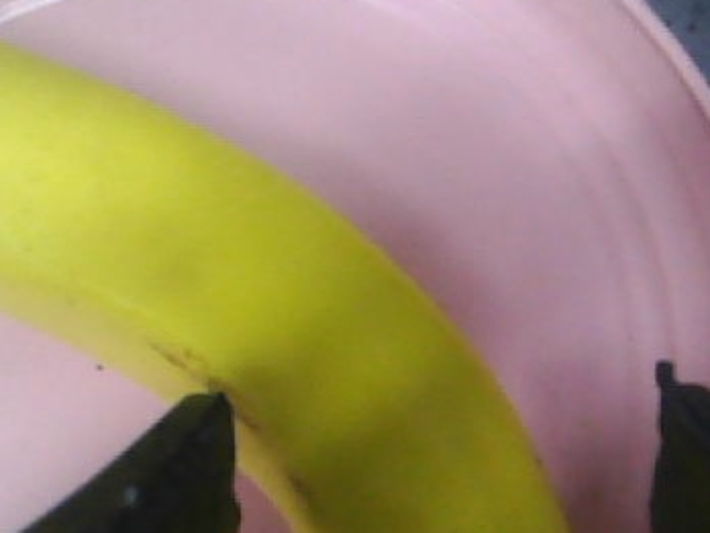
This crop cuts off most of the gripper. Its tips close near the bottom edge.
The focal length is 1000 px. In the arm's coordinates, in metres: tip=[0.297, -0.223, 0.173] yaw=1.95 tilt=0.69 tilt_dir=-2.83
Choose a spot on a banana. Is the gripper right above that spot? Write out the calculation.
Banana: pixel (260, 366)
Where the gripper would land: (428, 515)
Offset right in the image ≈ -0.023 m
Offset up in the image ≈ 0.019 m
Image right, in the arm's axes = (cos(yaw), sin(yaw)) = (cos(1.95), sin(1.95)) = (-0.370, 0.929)
Image up, in the arm's axes = (-sin(yaw), cos(yaw)) = (-0.929, -0.370)
Move = offset right × image right + offset up × image up = -0.023 × (-0.370, 0.929) + 0.019 × (-0.929, -0.370) = (-0.009, -0.028) m
Target = tip + move = (0.297, -0.223) + (-0.009, -0.028) = (0.288, -0.251) m
Length of the move = √((-0.009)² + (-0.028)²) = 0.029 m
Lined up (within 0.02 m)? 0.029 ≥ 0.02, so no
